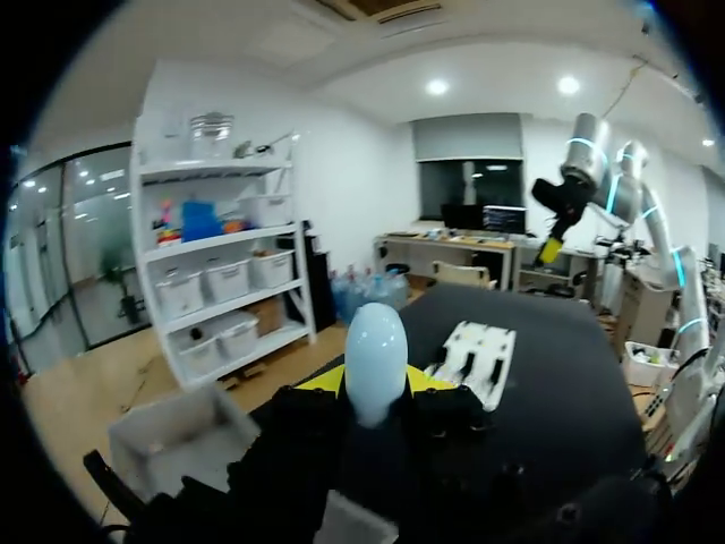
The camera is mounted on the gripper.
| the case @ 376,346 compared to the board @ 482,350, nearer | The case |
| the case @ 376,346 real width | 1in |
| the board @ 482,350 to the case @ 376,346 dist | 19in |
